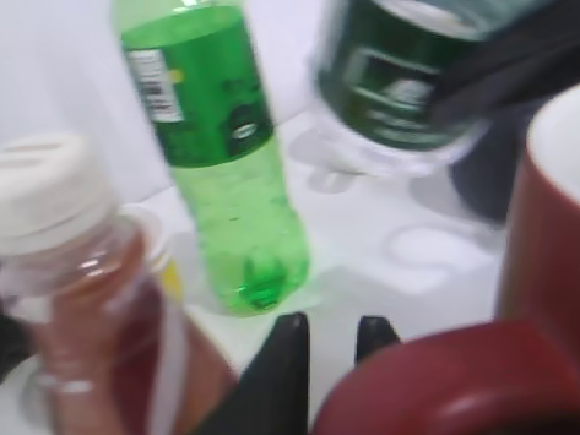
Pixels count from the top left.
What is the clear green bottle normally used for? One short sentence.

It is normally used to hold a drink.

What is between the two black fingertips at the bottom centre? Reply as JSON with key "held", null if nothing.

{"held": null}

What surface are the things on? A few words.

A plain white surface

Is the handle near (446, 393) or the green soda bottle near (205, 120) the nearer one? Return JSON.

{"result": "handle"}

